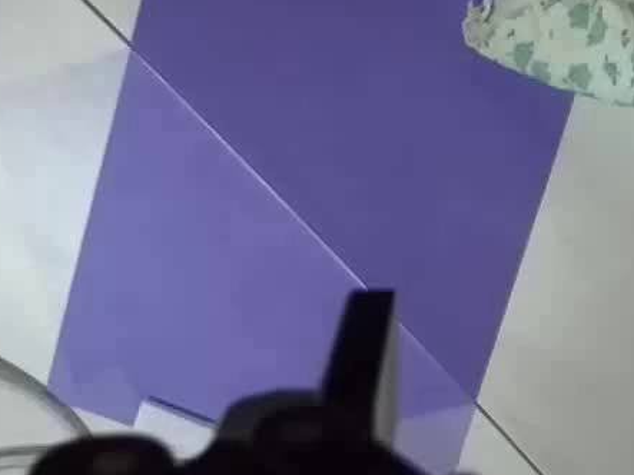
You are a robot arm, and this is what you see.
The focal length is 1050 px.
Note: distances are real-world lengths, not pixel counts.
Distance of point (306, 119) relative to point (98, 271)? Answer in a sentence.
They're about 0.162 m apart.
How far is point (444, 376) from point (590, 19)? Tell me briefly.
roughly 0.228 m
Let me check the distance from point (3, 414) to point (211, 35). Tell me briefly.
roughly 0.275 m
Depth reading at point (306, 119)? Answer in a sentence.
That's 0.623 m.
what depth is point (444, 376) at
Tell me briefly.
Maybe 0.625 m.
